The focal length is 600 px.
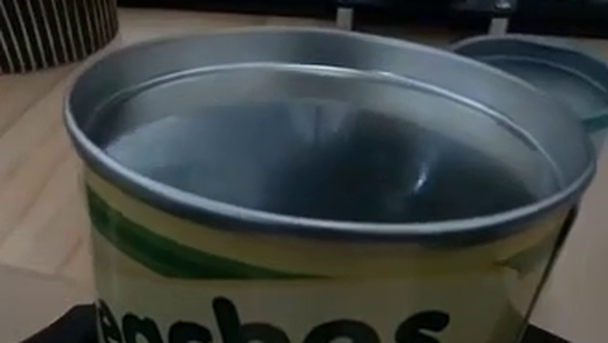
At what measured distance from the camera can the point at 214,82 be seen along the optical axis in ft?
0.36

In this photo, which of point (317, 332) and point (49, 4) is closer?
point (317, 332)

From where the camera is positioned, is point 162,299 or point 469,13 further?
point 469,13

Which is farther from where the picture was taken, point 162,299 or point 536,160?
point 536,160

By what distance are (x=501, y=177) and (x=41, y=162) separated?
285 millimetres

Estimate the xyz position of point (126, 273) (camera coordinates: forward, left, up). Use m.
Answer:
(0.069, 0.021, -0.012)

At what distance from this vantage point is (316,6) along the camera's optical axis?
1.567 ft

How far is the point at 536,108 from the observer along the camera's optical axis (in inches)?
3.98

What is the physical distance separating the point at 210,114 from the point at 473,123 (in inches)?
1.81

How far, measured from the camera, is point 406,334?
66 mm

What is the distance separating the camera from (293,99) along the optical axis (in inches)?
4.49

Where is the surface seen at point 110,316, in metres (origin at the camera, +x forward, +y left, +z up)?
(0.076, 0.026, -0.019)

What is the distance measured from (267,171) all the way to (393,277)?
5.6 cm

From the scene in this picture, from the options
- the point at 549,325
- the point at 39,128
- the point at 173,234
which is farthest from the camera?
the point at 39,128

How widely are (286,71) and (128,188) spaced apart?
57mm

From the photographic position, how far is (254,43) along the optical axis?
113 millimetres

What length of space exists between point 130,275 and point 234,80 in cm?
5.2

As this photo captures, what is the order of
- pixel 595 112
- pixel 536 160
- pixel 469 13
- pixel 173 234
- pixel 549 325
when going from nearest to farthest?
pixel 173 234 < pixel 536 160 < pixel 595 112 < pixel 549 325 < pixel 469 13

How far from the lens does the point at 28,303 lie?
0.597 feet

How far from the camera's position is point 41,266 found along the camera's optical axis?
254 mm

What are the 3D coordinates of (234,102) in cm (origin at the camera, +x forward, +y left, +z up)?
(11.2, 1.3, 1.3)

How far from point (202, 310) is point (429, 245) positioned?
0.03m

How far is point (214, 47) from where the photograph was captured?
11.1cm
